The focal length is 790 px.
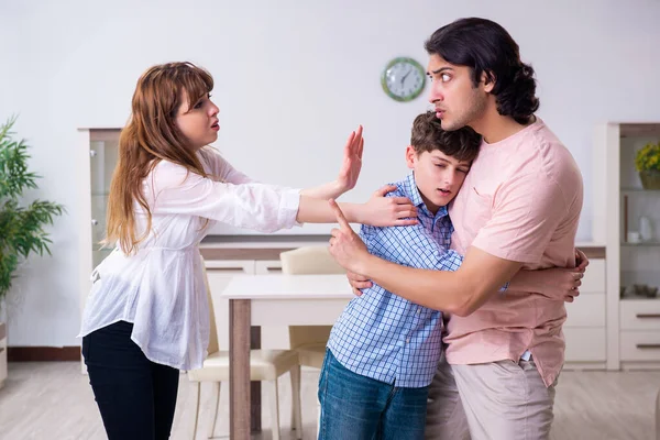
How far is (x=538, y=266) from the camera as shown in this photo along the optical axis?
1770 millimetres

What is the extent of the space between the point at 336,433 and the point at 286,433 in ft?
6.78

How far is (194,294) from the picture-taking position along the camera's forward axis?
87.8 inches

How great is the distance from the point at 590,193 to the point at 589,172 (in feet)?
0.47

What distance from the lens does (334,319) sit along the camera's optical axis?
3191mm

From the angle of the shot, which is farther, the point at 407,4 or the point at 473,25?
the point at 407,4

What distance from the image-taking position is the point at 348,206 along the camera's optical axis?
1938mm

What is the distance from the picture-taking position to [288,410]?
4199 mm

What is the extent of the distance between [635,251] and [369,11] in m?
2.35

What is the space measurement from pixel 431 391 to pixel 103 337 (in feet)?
2.88

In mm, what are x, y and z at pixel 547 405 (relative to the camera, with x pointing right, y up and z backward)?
(476, -406, -1732)

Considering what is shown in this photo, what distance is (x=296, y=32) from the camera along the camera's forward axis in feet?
17.6

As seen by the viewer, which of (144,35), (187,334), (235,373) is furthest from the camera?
(144,35)

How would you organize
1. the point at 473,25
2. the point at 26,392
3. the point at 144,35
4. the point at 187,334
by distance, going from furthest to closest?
the point at 144,35
the point at 26,392
the point at 187,334
the point at 473,25

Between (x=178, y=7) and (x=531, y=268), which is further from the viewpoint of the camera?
(x=178, y=7)

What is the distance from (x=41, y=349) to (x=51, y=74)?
188 cm

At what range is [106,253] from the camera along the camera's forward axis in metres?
5.12

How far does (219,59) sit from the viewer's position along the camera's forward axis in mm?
5359

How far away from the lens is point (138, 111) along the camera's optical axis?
7.00 ft

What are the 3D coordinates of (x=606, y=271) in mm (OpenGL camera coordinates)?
(1733, -321, -4953)

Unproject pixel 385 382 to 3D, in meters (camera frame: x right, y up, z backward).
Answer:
(0.13, -0.37, -1.80)

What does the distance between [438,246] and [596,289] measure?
352 centimetres

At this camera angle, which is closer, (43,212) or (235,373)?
(235,373)
